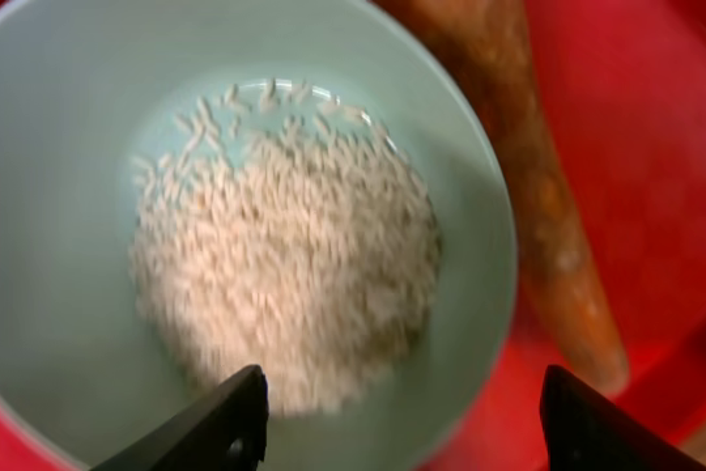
Question: Current distance from fingertips to the pale green bowl located at (67, 156)? Answer in a sentence.
Answer: The distance separating the pale green bowl located at (67, 156) from the fingertips is 9.7 cm.

Question: how much further forward from the gripper tips to the orange carrot located at (551, 224)
Answer in a sentence.
Answer: The approach depth from the fingertips to the orange carrot located at (551, 224) is about 2.6 cm.

Question: how far left right up down to get on the orange carrot located at (551, 224)
Answer in a sentence.
Answer: The planar move that aligns the end effector with the orange carrot located at (551, 224) is 3.7 cm to the right and 2.8 cm up.

